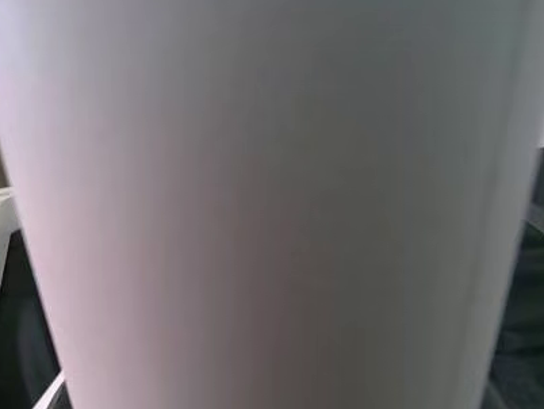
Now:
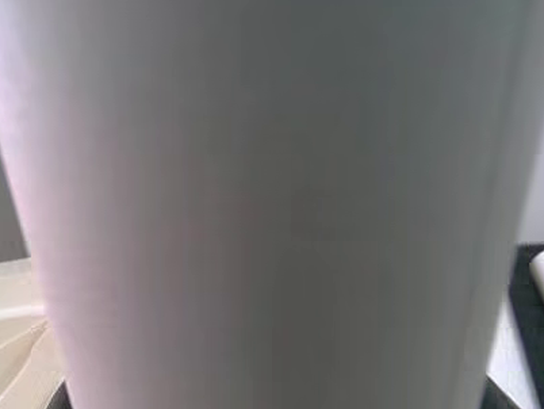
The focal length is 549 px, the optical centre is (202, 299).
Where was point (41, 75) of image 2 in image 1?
moved
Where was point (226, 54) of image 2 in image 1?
out of view
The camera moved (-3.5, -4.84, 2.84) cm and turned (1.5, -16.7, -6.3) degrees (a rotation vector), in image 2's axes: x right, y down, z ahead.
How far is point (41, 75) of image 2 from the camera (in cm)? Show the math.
Match in image 1: it moved, so can't triangulate
Depth by eye ≈ 4.2 cm
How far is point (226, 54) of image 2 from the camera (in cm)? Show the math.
Match in image 1: out of view, so can't triangulate
Depth by eye ≈ 3.7 cm
